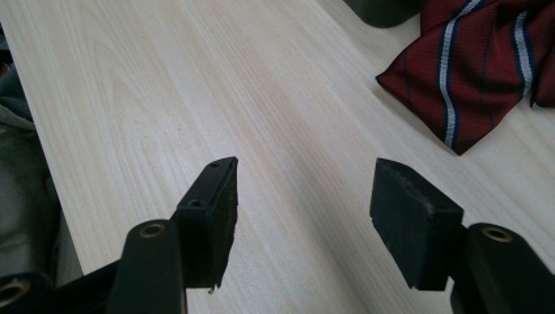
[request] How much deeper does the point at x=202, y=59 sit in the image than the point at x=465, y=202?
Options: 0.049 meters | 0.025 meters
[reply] 0.049 meters
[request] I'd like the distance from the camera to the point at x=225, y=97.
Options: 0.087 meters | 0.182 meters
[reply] 0.182 meters
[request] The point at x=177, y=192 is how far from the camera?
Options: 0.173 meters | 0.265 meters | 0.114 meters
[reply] 0.173 meters
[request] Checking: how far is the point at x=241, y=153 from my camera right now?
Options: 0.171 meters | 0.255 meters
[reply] 0.171 meters
